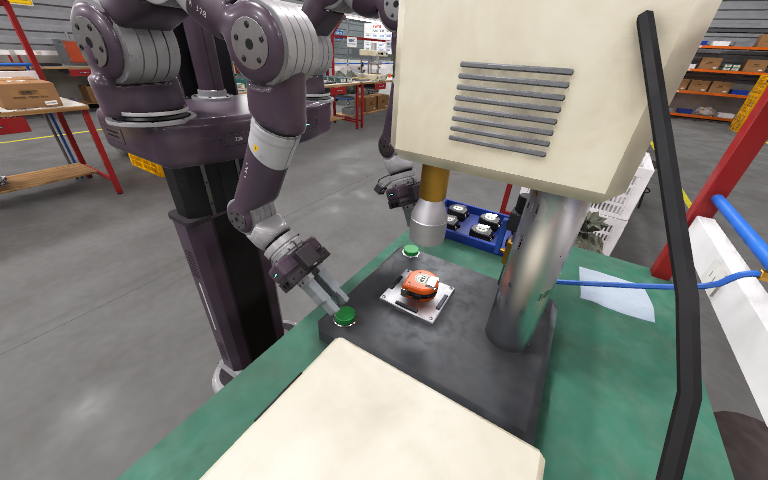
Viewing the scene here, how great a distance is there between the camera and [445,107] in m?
0.390

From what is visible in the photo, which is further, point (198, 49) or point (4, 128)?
point (4, 128)

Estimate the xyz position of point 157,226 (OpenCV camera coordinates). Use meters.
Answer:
(-1.848, -0.110, 2.487)

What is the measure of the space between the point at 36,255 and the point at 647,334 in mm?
3292

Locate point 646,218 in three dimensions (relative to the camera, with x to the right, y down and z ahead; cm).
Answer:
(265.6, -21.8, 308.4)

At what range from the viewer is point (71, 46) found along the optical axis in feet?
17.285

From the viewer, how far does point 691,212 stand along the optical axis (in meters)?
0.777

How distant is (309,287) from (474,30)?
43.6cm

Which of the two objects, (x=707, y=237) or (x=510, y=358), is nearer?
(x=510, y=358)

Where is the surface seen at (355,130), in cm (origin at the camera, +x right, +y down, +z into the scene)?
(-53.7, -206.2, 574.0)

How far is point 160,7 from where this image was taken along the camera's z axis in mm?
399

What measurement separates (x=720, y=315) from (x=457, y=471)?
0.580 meters

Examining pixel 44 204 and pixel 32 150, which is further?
pixel 32 150

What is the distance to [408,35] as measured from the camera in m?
0.376

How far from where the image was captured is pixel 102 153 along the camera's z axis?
274.4 centimetres

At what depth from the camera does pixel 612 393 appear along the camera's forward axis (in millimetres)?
560

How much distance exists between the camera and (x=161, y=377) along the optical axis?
1.387 meters

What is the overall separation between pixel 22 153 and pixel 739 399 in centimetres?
684.2

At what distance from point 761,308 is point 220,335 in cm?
130.2

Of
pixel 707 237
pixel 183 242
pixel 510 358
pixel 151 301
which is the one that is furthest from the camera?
pixel 151 301

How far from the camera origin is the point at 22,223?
242.4 centimetres

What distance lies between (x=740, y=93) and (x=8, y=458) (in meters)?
14.155

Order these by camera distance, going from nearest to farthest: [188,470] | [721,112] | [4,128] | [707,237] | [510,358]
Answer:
[188,470] < [510,358] < [707,237] < [4,128] < [721,112]
